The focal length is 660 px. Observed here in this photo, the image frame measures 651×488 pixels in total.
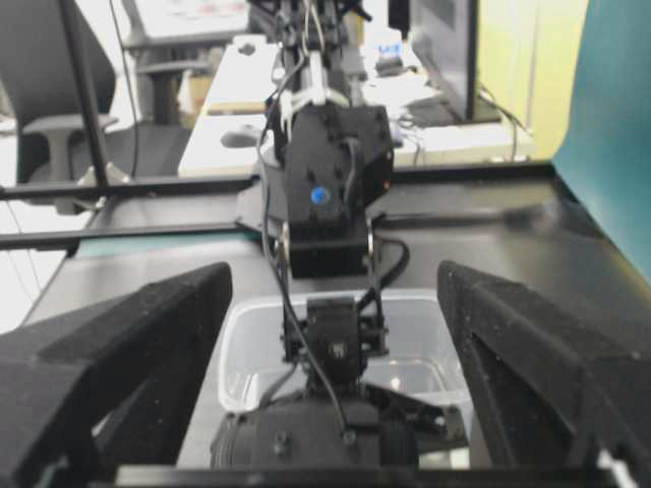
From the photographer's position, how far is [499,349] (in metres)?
0.13

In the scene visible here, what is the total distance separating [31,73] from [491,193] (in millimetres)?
1263

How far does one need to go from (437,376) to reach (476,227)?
0.29 metres

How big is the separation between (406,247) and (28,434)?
72.3 cm

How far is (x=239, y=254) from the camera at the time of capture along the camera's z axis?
2.601 feet

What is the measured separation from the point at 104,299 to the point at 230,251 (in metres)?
0.16

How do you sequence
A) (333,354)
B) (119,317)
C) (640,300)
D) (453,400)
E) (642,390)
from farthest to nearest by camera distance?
(640,300) → (453,400) → (333,354) → (119,317) → (642,390)

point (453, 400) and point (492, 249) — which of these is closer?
point (453, 400)

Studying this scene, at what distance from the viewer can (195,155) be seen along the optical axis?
1197 millimetres

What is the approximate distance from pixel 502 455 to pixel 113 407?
0.07 m

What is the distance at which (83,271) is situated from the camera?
0.77 meters

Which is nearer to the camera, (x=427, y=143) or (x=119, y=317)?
(x=119, y=317)

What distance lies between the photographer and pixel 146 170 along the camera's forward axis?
67.89 inches

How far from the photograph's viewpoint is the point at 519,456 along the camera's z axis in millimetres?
117

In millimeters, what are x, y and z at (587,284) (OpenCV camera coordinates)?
(291, 34, 723)

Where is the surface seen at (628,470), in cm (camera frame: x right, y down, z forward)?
(3.7, 2.7, 8.1)

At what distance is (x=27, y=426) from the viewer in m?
0.08

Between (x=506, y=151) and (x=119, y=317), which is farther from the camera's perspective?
(x=506, y=151)

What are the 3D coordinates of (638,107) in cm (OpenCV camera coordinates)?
(35.6, -16.4, 74.1)

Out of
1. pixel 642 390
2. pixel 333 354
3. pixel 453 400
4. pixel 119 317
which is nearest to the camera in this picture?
pixel 642 390

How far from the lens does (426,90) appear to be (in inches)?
58.82

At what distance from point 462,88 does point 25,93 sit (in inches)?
43.27

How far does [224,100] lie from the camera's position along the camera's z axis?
1.51 meters
